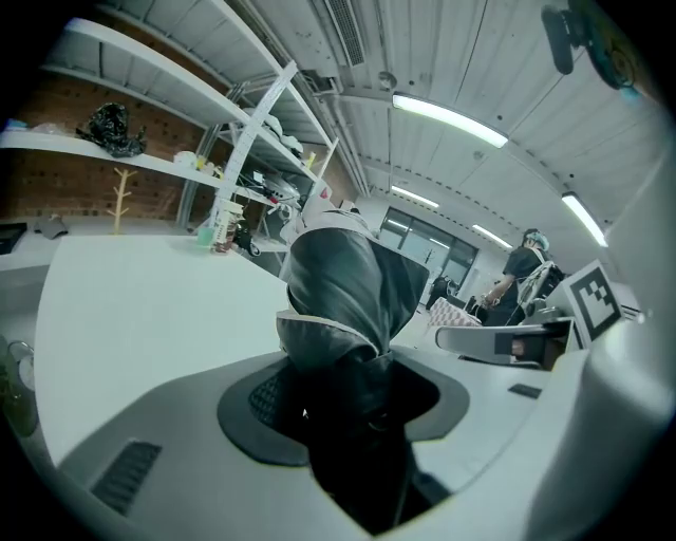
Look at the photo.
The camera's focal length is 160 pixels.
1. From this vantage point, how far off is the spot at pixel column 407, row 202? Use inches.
188.2 inches, roughly.
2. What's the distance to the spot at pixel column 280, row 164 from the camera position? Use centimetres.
Looks like 145.3 centimetres.
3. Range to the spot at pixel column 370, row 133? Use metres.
2.335 metres, roughly.
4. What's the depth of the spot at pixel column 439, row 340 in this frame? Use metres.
The camera is 0.143 metres from the spot at pixel column 439, row 340.
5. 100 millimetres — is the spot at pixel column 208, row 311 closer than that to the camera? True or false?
false
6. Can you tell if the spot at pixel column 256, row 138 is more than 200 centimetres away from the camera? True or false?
false
